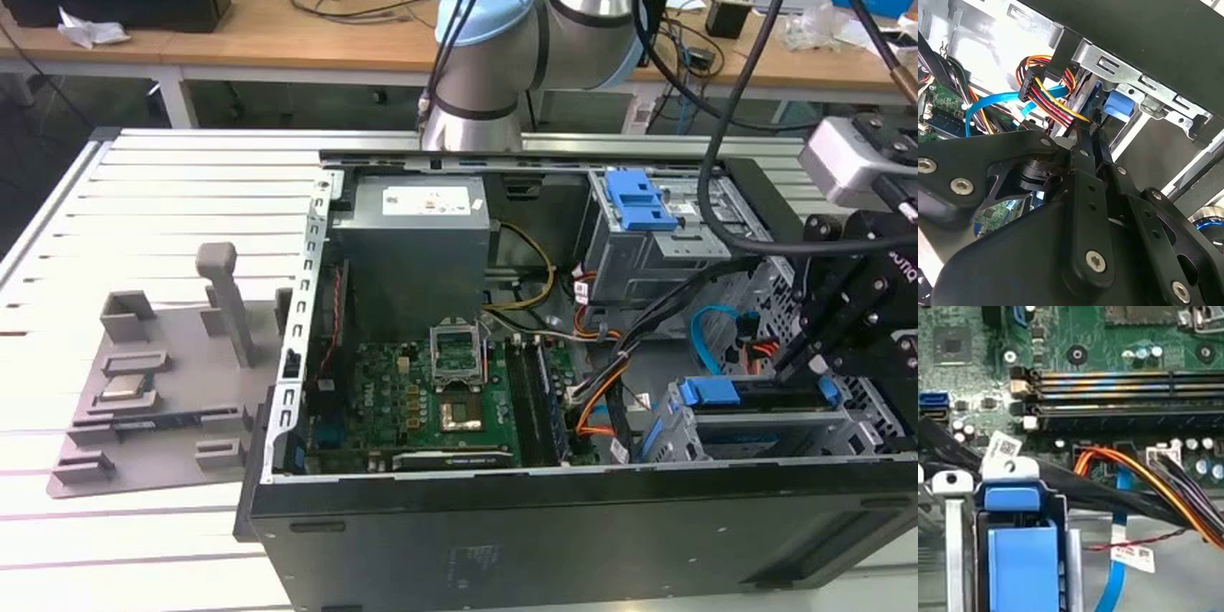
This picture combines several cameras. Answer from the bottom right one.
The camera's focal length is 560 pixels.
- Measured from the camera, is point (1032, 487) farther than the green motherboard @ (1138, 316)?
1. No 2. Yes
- 1
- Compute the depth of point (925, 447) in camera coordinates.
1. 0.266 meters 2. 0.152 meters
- 1
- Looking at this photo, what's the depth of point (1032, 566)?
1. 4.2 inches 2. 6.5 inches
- 2
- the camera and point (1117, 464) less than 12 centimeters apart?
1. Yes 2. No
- 2
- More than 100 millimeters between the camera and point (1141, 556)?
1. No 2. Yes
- 2
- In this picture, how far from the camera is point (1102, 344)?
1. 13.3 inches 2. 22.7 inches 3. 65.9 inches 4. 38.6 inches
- 1
